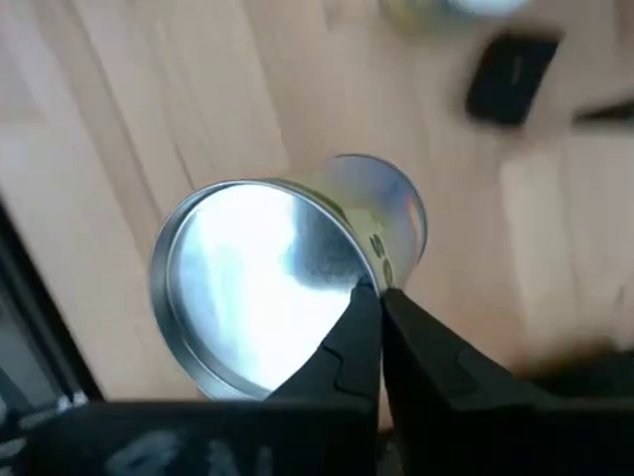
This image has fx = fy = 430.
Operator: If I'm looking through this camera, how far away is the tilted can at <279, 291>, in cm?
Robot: 11.9 cm.
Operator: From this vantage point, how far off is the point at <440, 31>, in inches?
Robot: 10.6 in.
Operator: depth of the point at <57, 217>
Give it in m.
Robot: 0.295 m.
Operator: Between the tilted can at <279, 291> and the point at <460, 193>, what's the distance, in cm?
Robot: 21.8 cm.
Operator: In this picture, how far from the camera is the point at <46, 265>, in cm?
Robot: 30.5 cm.
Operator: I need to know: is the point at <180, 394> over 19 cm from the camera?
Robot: Yes.
